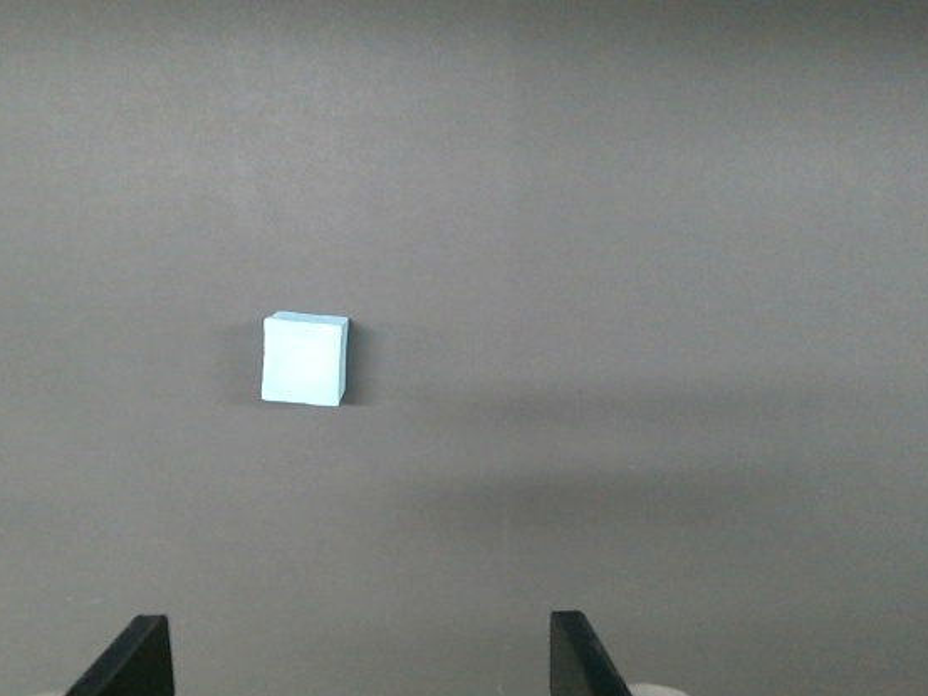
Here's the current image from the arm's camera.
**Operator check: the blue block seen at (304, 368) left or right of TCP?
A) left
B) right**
A)

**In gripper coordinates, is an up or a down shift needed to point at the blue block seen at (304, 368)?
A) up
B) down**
A)

